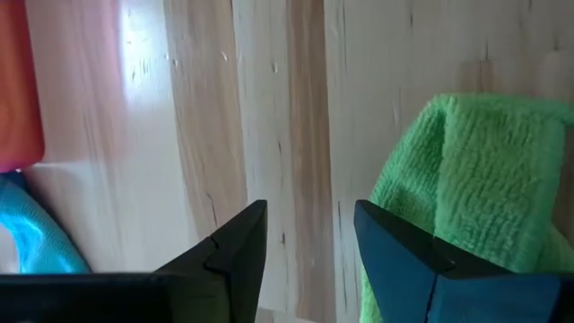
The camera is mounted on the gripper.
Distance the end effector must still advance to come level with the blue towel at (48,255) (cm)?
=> around 8.7 centimetres
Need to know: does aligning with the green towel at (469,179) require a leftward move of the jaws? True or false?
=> false
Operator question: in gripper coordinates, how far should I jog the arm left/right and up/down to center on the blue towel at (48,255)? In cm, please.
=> left: 19.5 centimetres and down: 8.6 centimetres
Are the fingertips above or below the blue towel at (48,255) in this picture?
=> above
